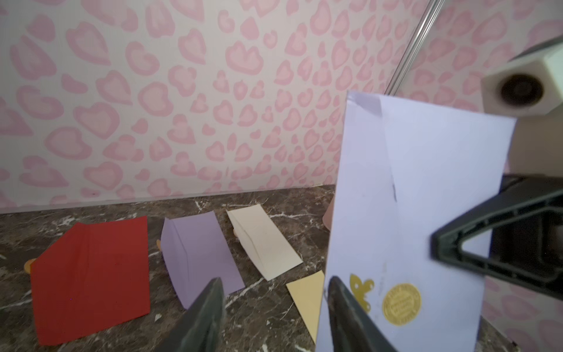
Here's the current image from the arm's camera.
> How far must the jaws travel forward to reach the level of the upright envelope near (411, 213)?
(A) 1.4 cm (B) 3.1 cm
(B) 3.1 cm
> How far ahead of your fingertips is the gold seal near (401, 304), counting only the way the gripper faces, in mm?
9 mm.
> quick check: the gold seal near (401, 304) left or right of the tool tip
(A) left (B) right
(B) right
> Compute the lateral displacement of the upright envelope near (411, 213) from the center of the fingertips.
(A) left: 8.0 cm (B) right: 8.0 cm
(B) right: 8.0 cm
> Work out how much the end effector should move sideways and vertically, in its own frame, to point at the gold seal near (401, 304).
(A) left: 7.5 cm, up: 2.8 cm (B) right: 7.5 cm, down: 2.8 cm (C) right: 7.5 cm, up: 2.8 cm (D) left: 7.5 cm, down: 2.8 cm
(B) right: 7.5 cm, down: 2.8 cm
